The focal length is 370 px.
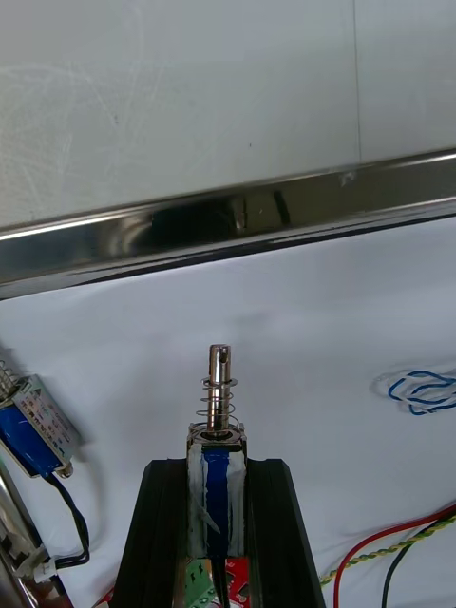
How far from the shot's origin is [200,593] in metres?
0.15

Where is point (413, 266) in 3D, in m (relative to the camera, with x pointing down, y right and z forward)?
(-0.009, 0.065, 0.123)

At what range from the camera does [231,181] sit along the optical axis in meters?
0.11

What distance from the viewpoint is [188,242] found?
0.08 m

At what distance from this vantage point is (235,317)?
0.404 feet

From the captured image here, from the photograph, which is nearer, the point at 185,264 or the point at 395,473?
the point at 185,264

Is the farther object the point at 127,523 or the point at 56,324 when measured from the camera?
the point at 127,523

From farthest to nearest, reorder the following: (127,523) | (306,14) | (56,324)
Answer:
(127,523), (56,324), (306,14)

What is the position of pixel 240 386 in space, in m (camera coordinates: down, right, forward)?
(0.032, 0.008, 0.132)

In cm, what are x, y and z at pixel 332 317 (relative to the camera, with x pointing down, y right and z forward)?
(0.8, 3.8, 12.7)

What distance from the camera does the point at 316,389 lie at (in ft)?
0.45

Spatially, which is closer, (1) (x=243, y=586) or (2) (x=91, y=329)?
(2) (x=91, y=329)

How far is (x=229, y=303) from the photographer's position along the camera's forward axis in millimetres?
121

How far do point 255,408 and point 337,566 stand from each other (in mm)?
103

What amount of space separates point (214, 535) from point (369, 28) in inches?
5.41

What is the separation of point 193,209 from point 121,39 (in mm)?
53

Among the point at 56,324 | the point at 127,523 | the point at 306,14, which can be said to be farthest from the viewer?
the point at 127,523

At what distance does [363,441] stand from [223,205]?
116mm

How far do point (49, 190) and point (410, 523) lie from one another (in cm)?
20.0

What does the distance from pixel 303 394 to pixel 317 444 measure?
25mm

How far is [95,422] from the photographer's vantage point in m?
0.13

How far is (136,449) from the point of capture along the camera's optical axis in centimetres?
13.8

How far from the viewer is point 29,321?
0.12 m
